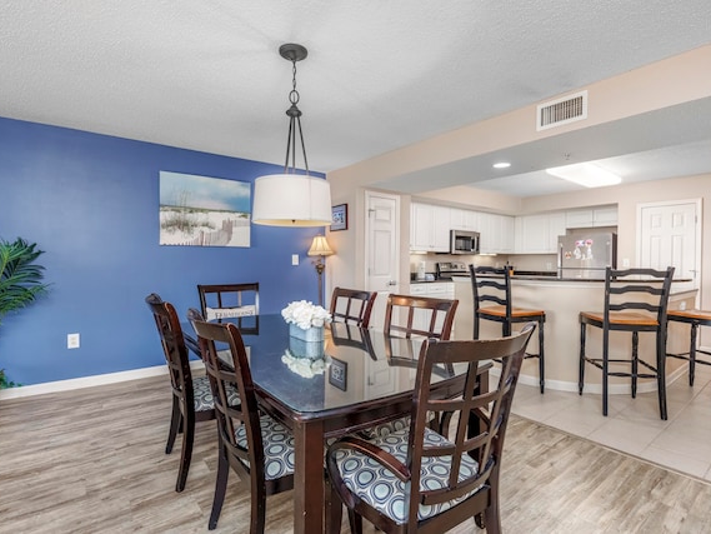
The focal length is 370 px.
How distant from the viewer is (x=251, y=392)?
129 centimetres

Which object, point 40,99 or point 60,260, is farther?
point 60,260

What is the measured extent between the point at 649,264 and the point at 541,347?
296cm

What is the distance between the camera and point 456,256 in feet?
20.6

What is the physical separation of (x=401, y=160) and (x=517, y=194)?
3173mm

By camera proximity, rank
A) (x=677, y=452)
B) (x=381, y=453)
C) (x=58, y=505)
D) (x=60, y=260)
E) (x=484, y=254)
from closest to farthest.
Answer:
(x=381, y=453) → (x=58, y=505) → (x=677, y=452) → (x=60, y=260) → (x=484, y=254)

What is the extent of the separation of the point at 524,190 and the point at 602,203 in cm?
108

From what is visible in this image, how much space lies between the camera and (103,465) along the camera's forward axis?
82.8 inches

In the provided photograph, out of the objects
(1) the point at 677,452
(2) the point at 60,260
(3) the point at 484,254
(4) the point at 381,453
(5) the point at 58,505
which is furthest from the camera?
(3) the point at 484,254

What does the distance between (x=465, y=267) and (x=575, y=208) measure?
190cm

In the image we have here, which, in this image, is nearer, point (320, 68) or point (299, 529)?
point (299, 529)

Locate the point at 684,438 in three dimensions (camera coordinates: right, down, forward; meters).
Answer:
(2.10, 1.09, 2.34)

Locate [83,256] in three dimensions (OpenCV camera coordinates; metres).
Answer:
(-2.44, -0.09, 3.38)

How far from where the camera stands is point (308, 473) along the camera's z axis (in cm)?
110

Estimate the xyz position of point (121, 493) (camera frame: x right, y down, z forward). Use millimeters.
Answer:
(-1151, 1116, 1859)

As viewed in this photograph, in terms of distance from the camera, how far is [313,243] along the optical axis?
4.62 m

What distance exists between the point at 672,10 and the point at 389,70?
1.39 meters

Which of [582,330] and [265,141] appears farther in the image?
[265,141]

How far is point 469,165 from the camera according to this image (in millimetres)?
3362

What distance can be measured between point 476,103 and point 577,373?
240 cm

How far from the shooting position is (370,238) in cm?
441

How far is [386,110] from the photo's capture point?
2.87 meters

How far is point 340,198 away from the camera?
4628mm
